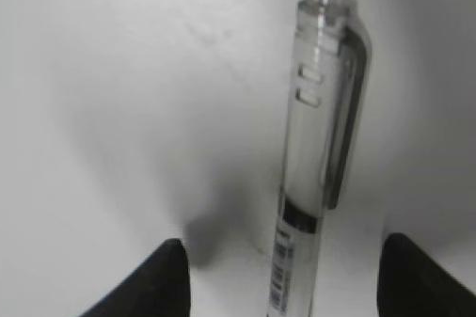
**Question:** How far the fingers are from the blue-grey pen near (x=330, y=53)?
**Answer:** 5.8 cm.

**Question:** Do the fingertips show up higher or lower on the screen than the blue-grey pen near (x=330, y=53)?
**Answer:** Lower.

